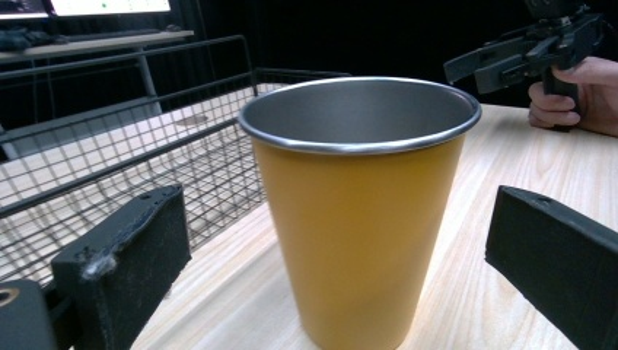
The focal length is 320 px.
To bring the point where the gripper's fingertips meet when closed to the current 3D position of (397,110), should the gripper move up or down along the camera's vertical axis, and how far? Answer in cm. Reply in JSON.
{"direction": "up", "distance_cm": 3.8}

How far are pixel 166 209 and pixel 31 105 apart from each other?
2.175 meters

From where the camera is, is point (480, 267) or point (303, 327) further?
point (480, 267)

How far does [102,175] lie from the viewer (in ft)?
0.522

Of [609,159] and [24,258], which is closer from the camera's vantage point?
[24,258]

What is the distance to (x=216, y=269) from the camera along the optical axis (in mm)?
205

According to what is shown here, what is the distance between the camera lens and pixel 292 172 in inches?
3.70

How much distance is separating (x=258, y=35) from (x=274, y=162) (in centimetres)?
167.9

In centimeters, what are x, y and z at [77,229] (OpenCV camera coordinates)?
(-18.7, 4.4, 25.4)

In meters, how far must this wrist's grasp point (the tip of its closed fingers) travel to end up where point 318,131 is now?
0.049

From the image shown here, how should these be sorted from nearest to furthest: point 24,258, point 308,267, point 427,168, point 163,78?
1. point 427,168
2. point 308,267
3. point 24,258
4. point 163,78

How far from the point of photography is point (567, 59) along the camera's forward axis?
0.270 metres

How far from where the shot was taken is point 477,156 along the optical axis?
315mm

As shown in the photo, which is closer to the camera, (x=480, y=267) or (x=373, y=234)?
(x=373, y=234)

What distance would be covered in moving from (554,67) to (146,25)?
2164mm

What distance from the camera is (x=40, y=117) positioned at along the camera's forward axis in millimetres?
1708

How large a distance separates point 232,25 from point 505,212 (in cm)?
167.3

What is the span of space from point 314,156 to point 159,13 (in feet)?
7.545

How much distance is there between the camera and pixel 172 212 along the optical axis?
0.259ft

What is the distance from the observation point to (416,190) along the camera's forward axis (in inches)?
3.67

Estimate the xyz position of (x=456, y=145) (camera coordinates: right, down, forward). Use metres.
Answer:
(0.044, -0.009, 0.095)

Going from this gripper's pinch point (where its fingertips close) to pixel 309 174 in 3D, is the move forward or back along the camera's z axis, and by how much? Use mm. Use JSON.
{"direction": "back", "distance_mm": 23}

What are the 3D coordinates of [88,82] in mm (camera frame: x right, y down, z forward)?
(-1301, -547, 1848)

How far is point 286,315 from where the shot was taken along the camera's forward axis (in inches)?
6.68

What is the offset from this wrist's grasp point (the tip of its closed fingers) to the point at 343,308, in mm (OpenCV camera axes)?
(4, 45, 10)

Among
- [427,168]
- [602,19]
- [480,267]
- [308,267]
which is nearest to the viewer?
[427,168]

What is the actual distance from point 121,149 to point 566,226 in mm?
459
